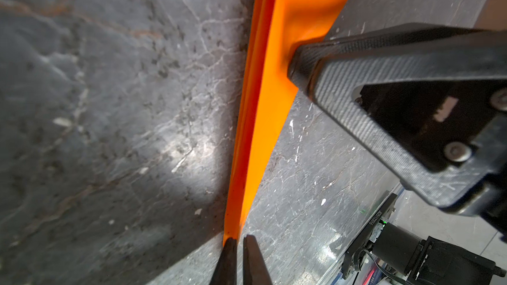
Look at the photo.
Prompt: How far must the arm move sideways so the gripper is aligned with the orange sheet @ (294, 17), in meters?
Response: 0.024 m right.

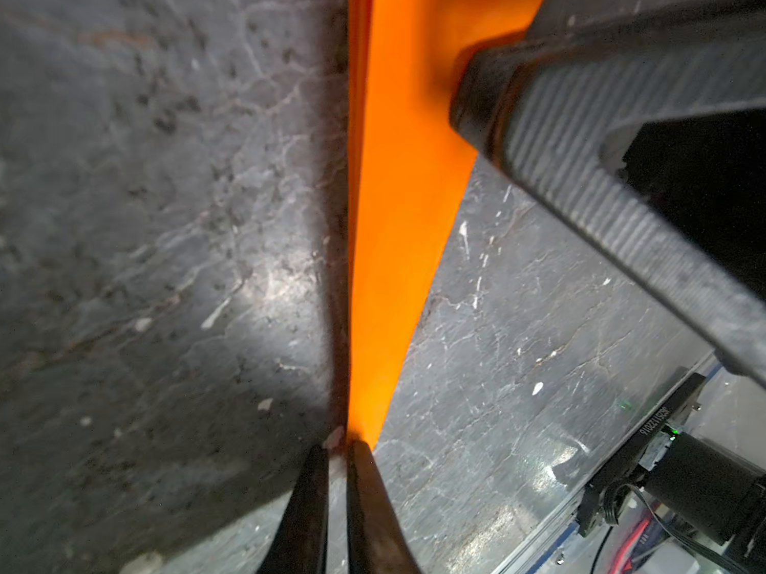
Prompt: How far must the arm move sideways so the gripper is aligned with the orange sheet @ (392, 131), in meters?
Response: 0.012 m right.

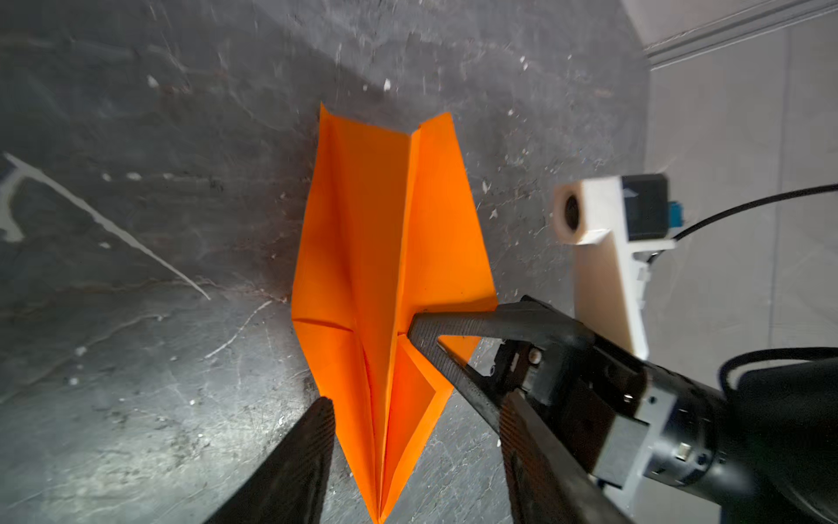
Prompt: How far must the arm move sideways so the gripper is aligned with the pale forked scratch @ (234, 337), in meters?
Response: 0.082 m left.

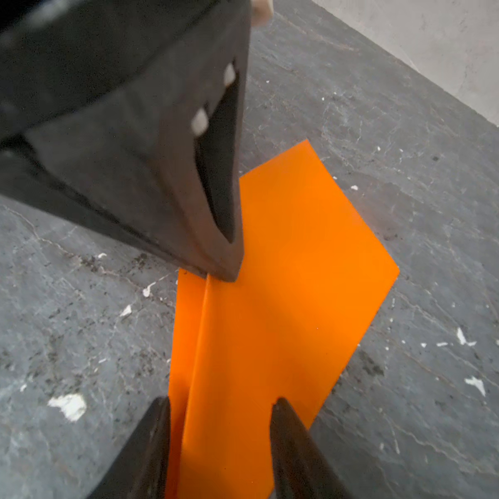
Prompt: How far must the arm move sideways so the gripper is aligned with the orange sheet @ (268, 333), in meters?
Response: 0.023 m right.

